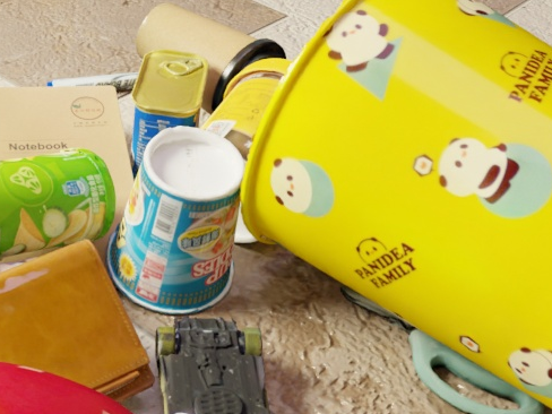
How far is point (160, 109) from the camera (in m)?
0.85
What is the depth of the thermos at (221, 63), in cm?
95.7
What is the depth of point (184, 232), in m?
0.69
